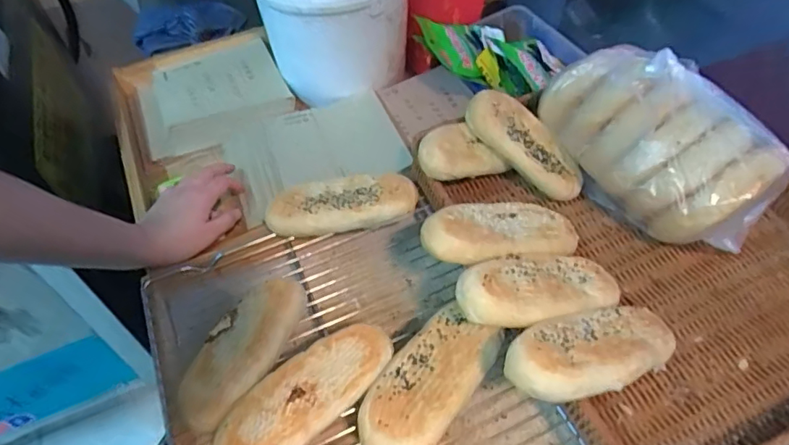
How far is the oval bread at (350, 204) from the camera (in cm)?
55.4
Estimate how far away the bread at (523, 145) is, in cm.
54.3
